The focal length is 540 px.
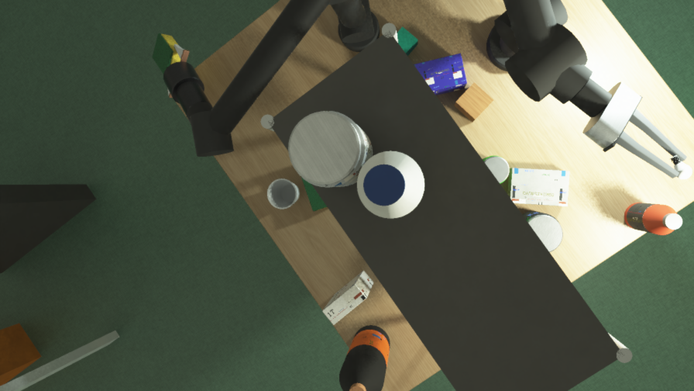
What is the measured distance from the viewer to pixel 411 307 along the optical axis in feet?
2.031

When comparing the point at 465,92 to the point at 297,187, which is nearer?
the point at 465,92

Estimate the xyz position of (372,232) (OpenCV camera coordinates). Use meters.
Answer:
(0.029, 0.042, 0.623)

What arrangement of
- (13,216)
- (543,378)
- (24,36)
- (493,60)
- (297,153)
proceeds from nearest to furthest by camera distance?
(297,153) → (543,378) → (493,60) → (13,216) → (24,36)

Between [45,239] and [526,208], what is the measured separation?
2077mm

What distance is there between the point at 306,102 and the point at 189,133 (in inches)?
69.23

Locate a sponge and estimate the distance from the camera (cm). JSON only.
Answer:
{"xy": [165, 52], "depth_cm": 120.2}

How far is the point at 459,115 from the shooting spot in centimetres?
124.1

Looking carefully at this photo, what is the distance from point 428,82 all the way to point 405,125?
1.951 ft

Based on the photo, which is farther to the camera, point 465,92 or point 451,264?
point 465,92

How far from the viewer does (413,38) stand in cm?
120.6

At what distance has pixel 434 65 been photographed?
1.173m

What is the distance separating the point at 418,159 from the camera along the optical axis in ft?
2.015

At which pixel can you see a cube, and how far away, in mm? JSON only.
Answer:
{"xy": [473, 102], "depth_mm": 1180}

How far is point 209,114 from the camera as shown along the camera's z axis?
3.373ft

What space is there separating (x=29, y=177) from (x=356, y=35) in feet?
6.187

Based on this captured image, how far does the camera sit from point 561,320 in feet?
1.961

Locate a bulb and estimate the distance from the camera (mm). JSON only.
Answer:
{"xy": [681, 168], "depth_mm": 915}

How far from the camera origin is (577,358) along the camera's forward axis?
0.597 metres

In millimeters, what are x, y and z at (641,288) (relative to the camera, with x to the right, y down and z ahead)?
(1119, 351, 2051)

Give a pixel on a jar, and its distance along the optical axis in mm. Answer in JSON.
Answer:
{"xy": [328, 149], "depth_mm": 507}
